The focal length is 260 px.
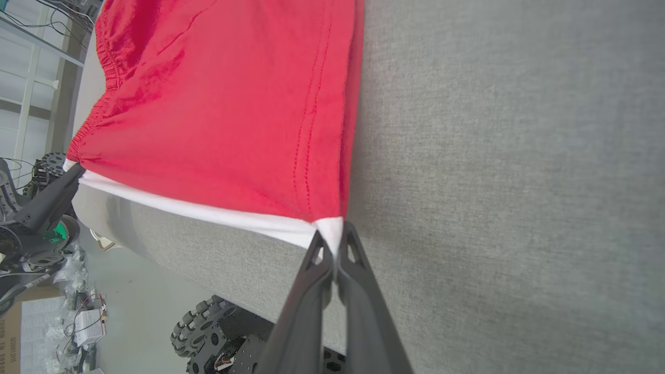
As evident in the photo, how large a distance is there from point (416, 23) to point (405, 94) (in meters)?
0.036

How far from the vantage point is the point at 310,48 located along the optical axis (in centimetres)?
14.8

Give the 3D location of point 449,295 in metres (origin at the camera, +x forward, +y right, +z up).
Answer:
(0.125, 0.057, -0.043)

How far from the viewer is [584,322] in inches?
3.84

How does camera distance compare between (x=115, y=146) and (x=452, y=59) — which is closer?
(x=452, y=59)

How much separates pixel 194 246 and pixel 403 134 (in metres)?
0.215

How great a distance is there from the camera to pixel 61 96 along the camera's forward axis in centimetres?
154.2

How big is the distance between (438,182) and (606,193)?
0.061 meters

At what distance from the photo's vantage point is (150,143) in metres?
0.207

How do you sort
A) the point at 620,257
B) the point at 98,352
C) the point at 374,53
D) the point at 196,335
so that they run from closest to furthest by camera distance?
the point at 620,257 → the point at 374,53 → the point at 196,335 → the point at 98,352

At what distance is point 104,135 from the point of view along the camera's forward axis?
0.243m

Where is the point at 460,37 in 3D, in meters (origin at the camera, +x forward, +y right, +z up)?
(0.117, 0.059, 0.080)

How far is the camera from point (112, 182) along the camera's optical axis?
25.8 centimetres

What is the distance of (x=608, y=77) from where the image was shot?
9.1cm

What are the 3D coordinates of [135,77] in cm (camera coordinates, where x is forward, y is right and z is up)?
(24.0, -19.0, 12.6)

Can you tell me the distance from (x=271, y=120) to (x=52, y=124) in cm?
227.0

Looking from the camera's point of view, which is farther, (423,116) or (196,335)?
(196,335)

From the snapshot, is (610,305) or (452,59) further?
(452,59)

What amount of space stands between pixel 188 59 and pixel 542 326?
29.5 centimetres

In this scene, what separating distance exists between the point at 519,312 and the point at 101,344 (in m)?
1.521

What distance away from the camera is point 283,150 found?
0.144 metres

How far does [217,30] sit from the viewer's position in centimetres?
19.1

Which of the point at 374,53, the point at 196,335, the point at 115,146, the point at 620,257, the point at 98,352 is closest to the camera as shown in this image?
the point at 620,257
